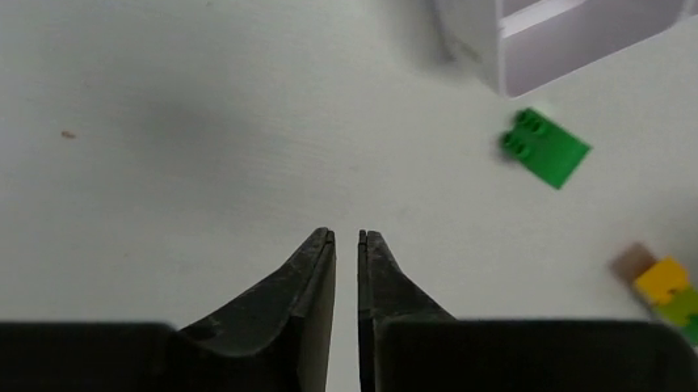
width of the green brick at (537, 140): 0.031 m
